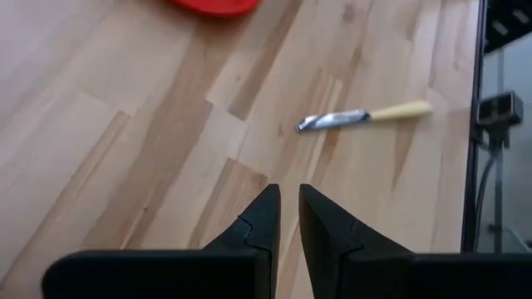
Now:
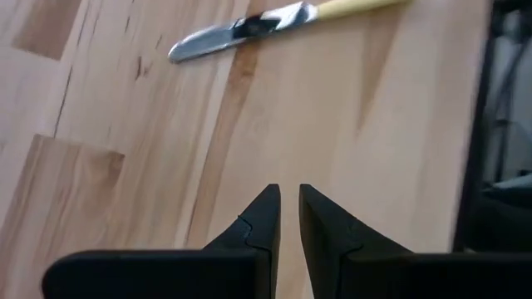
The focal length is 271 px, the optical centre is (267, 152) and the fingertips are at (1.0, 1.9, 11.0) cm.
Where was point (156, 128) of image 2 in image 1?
[284, 165]
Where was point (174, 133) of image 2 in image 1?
[293, 169]
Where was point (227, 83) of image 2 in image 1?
[322, 147]
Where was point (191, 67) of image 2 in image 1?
[305, 136]
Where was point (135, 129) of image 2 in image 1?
[274, 163]
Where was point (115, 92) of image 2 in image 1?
[267, 142]
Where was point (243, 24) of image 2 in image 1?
[332, 116]
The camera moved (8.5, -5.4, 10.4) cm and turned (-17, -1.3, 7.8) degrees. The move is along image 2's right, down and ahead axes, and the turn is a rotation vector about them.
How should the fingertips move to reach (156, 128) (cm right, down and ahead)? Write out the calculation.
Same point in image 1: (284, 165)
Lens distortion: small
With the camera's turn undone = (284, 165) rotated by (17, 1.3, -7.8) degrees = (287, 80)
Shift in x = 287 - 156 = 131 px
Pixels from centre = 287 - 267 = 20 px
Depth = (focal length × move right - pixels from centre × move ahead) / shift = (271 × 8.5 - 20 × 10.4) / 131 = (2303.5 - 208) / 131 = 2095.5 / 131 = 16.0 cm
Right of the camera = (x - centre x) × depth / focal length = (156 - 267) × 16.0 / 271 = -6.6 cm
Down from the camera = (y - centre y) × depth / focal length = (128 - 152) × 16.0 / 271 = -1.4 cm
Offset = (right, down, depth) - fingertips = (-6.6, -1.4, 16.0) - (1.0, 1.9, 11.0) = (-7.6, -3.3, 5.0) cm
Between the fingers? no
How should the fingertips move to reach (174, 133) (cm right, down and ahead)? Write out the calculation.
Same point in image 1: (293, 169)
Lens distortion: small
With the camera's turn undone = (293, 169) rotated by (17, 1.3, -7.8) degrees = (297, 83)
Shift in x = 297 - 174 = 123 px
Pixels from centre = 297 - 267 = 30 px
Depth = (focal length × move right - pixels from centre × move ahead) / shift = (271 × 8.5 - 30 × 10.4) / 123 = (2303.5 - 312) / 123 = 1991.5 / 123 = 16.2 cm
Right of the camera = (x - centre x) × depth / focal length = (174 - 267) × 16.2 / 271 = -5.6 cm
Down from the camera = (y - centre y) × depth / focal length = (133 - 152) × 16.2 / 271 = -1.1 cm
Offset = (right, down, depth) - fingertips = (-5.6, -1.1, 16.2) - (1.0, 1.9, 11.0) = (-6.6, -3.0, 5.2) cm
Between the fingers? no
